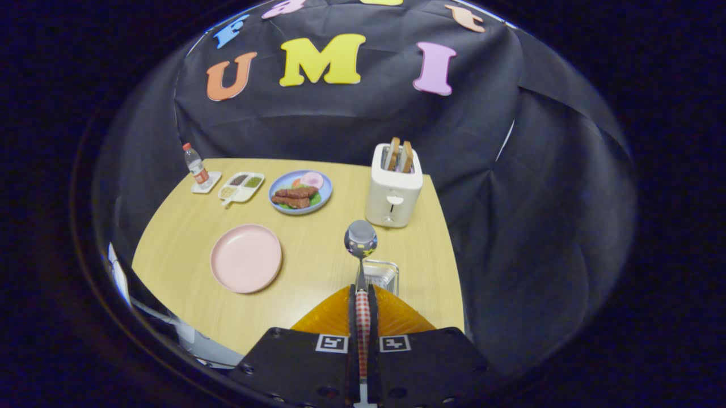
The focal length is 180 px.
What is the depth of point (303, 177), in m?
0.61
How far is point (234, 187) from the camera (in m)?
0.53
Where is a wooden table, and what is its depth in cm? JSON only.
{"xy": [317, 250], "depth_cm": 43.1}
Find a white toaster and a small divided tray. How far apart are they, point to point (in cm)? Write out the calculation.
White toaster: pixel (393, 190), depth ≈ 40.4 cm
Small divided tray: pixel (240, 186), depth ≈ 54.1 cm
Gap in the image plane ≈ 52.1 cm
Depth gap = 54.1 − 40.4 = 13.7 cm
Total distance = √(gap in the image plane² + depth gap²) = √(52.1² + 13.7²) = 53.9 cm
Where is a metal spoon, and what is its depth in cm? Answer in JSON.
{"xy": [361, 241], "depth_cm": 18.5}
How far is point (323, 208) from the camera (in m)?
0.54
